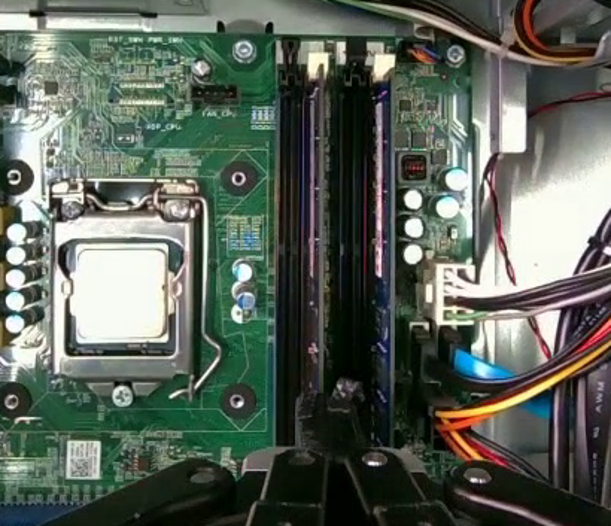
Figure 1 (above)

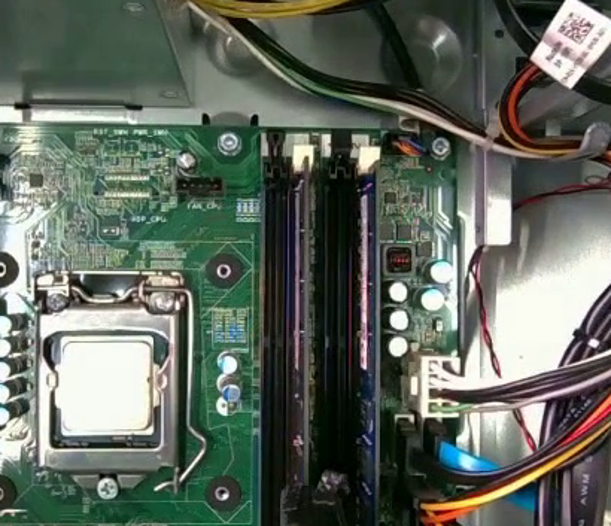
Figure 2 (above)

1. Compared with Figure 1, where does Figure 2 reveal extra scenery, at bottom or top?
top
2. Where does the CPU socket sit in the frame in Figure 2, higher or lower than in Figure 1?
lower
